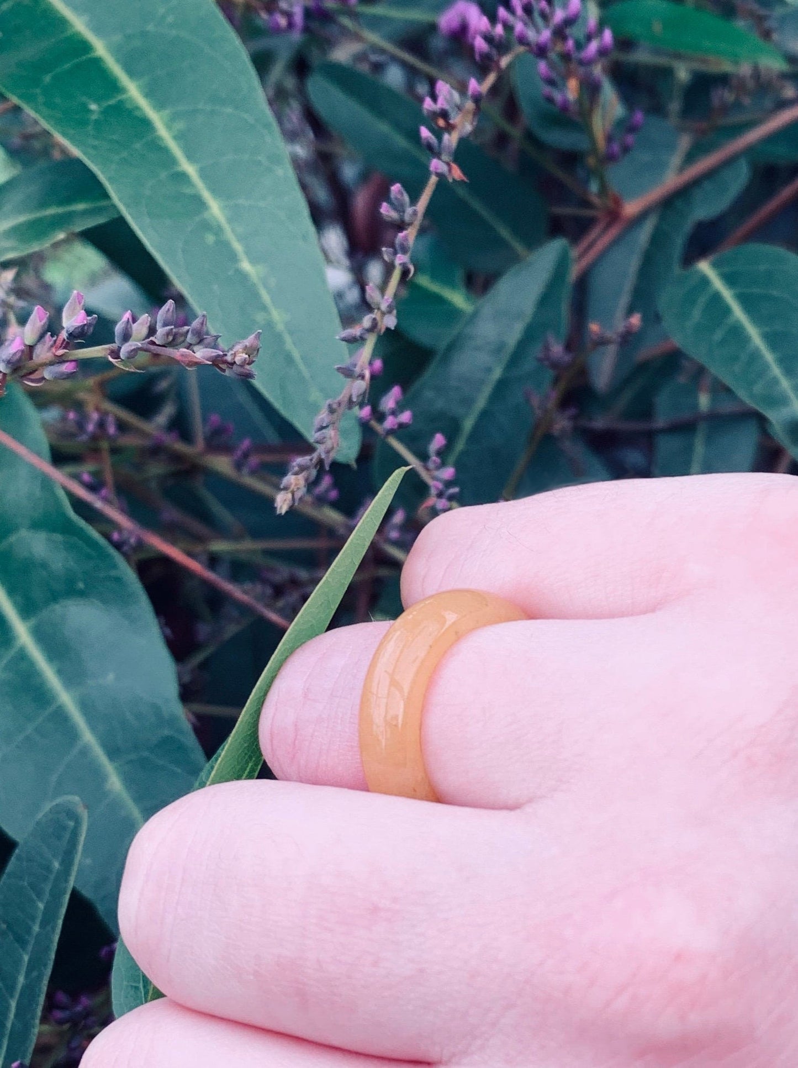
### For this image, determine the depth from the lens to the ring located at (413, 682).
15 cm

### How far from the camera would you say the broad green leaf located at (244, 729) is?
16 cm

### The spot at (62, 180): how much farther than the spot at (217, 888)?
5 cm

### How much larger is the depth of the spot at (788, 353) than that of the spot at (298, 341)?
3 cm

